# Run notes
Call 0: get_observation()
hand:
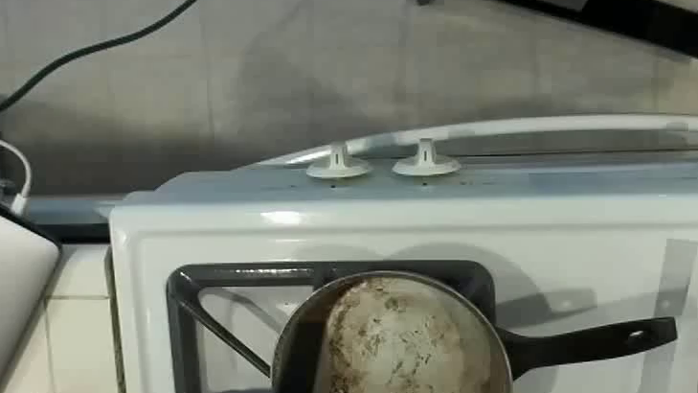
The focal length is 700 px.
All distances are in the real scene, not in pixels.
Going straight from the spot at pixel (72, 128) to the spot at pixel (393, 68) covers 0.7 meters.
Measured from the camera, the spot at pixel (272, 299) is 0.6 meters away.
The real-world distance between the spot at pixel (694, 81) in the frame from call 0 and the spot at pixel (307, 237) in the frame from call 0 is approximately 1.1 meters.
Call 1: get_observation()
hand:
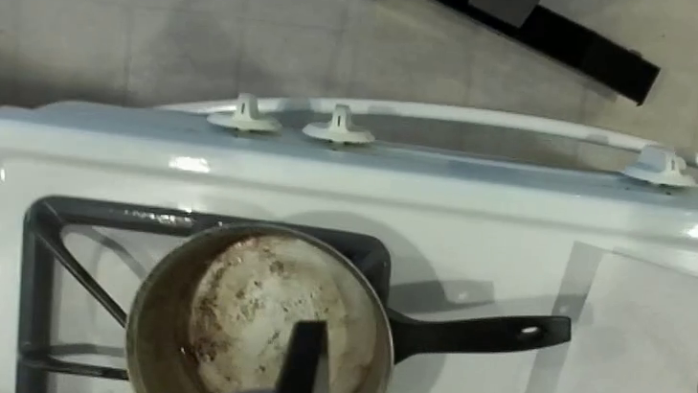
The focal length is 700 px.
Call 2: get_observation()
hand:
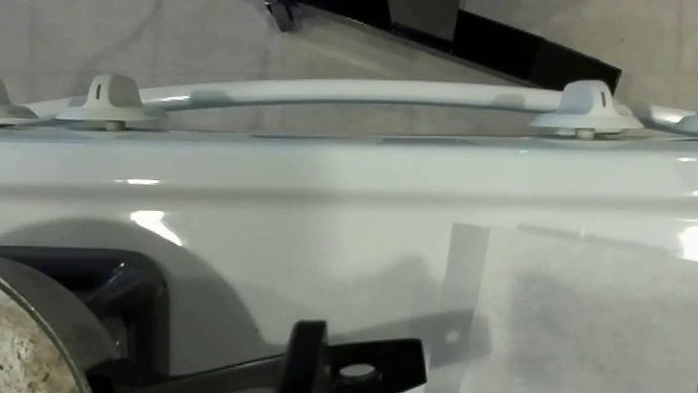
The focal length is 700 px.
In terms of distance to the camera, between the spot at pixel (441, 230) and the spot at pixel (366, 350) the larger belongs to the spot at pixel (441, 230).
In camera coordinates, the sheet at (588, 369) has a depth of 0.3 meters.
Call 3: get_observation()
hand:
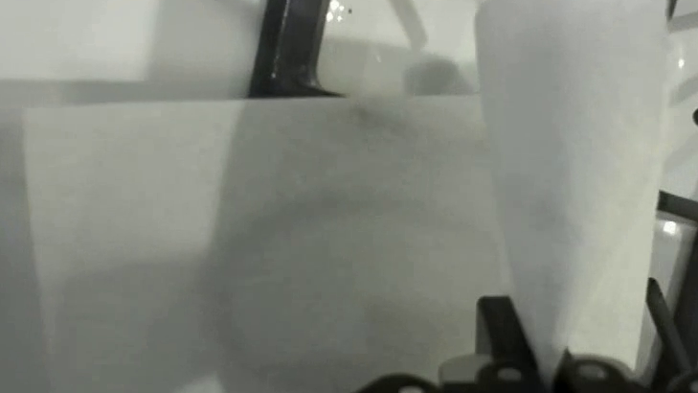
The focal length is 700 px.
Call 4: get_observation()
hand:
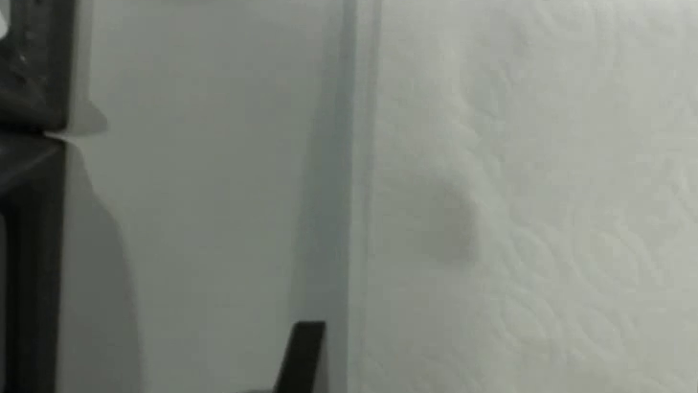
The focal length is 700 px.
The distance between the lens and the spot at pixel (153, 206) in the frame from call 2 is 0.3 meters.
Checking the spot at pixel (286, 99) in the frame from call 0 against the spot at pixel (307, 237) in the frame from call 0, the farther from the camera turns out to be the spot at pixel (286, 99) in the frame from call 0.
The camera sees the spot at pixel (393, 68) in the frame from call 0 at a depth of 1.5 meters.
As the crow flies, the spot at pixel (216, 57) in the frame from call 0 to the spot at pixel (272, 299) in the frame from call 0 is 1.1 meters.
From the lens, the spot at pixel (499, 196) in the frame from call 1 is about 0.5 meters away.
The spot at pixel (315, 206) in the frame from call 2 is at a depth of 0.3 meters.
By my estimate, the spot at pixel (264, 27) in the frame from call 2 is 1.3 meters from the camera.
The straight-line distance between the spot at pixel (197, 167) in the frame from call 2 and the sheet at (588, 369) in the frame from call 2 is 0.2 meters.
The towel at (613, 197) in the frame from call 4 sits 0.2 meters from the camera.
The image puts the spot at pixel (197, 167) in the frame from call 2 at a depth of 0.3 meters.
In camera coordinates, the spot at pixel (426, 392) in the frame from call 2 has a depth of 0.3 meters.
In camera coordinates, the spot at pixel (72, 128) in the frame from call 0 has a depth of 1.6 meters.
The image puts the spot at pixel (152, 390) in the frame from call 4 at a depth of 0.3 meters.
